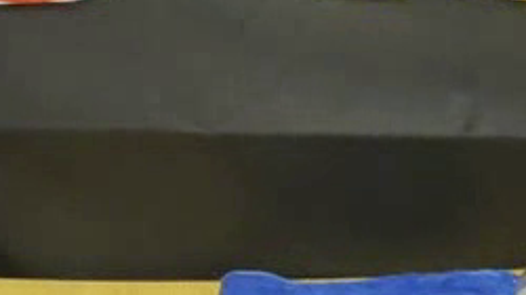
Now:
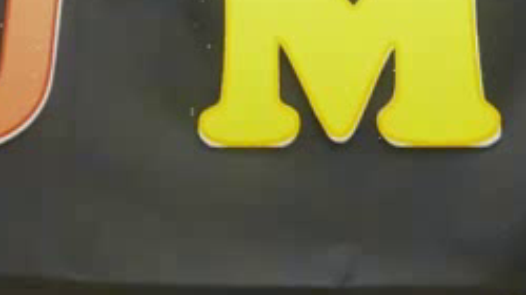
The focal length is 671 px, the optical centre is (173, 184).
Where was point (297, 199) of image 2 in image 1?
[417, 48]
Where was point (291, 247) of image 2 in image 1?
[414, 101]
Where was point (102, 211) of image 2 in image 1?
[216, 64]
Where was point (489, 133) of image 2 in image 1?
out of view
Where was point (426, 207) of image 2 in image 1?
out of view
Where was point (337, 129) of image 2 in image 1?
out of view
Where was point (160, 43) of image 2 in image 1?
out of view
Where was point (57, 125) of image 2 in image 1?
out of view
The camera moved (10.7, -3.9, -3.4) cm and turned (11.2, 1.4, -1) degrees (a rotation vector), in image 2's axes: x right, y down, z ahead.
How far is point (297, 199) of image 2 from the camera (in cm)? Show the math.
Match in image 1: (417, 48)
Lens distortion: too large to triangulate
Depth ≈ 70.4 cm
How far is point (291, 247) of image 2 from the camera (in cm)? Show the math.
Match in image 1: (414, 101)
Lens distortion: too large to triangulate
Depth ≈ 69.8 cm
